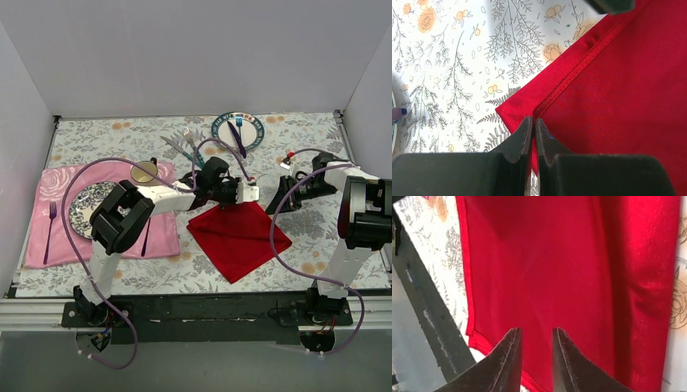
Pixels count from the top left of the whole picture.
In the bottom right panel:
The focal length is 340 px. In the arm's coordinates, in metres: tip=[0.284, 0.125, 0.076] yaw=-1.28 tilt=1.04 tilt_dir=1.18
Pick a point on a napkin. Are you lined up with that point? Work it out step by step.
Napkin: pixel (549, 230)
Spot straight below the gripper: (627, 308)
Error right in the picture ≈ -0.062 m
Error up in the picture ≈ 0.036 m
Picture right, in the arm's axes = (cos(yaw), sin(yaw)) = (cos(-1.28), sin(-1.28)) = (0.287, -0.958)
Picture up, in the arm's axes = (-sin(yaw), cos(yaw)) = (0.958, 0.287)
Move = error right × picture right + error up × picture up = -0.062 × (0.287, -0.958) + 0.036 × (0.958, 0.287) = (0.017, 0.070) m
Target = tip + move = (0.284, 0.125) + (0.017, 0.070) = (0.301, 0.195) m
Distance to move = √(0.017² + 0.070²) = 0.072 m
Lined up (within 0.02 m)? 0.072 ≥ 0.02, so no
